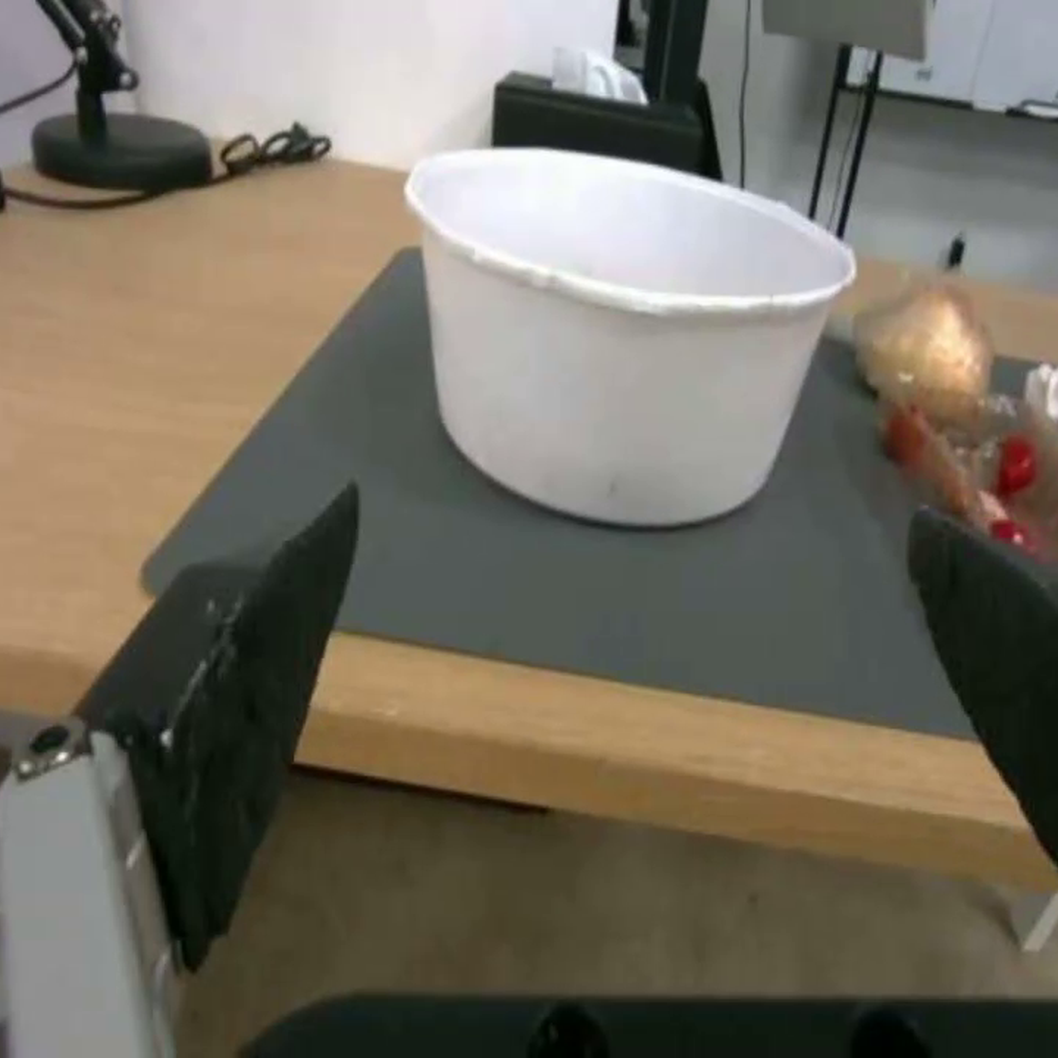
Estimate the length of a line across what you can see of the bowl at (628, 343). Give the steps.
True span ≈ 18.3 cm
Edges: (423, 275), (797, 400)
Span in the image = √((797 − 423)² + (400 − 275)²) = 394 px
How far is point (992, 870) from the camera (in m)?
0.269
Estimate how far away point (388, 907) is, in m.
1.056
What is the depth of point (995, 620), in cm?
10.1
